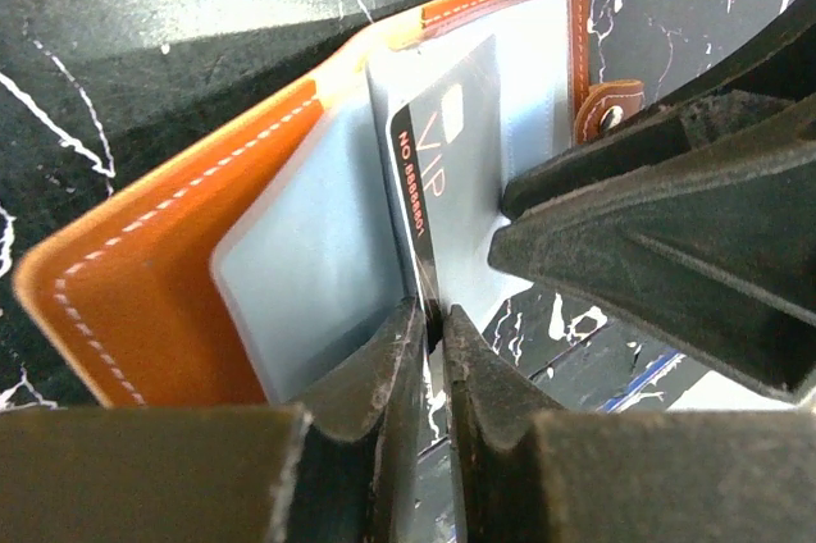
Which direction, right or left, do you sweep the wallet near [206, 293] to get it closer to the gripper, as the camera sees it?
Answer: right
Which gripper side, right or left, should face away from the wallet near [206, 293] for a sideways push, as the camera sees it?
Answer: right
